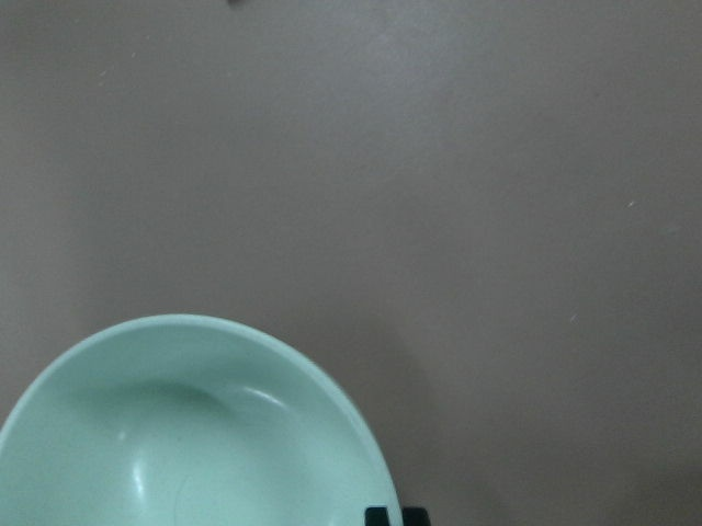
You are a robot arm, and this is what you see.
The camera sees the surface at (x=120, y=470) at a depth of 8.2 inches.
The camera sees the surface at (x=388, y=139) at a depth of 12.9 inches.
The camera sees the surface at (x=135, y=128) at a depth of 14.4 inches.
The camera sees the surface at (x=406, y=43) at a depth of 12.9 inches.
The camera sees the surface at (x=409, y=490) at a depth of 12.5 inches.
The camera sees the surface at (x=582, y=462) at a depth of 11.7 inches.
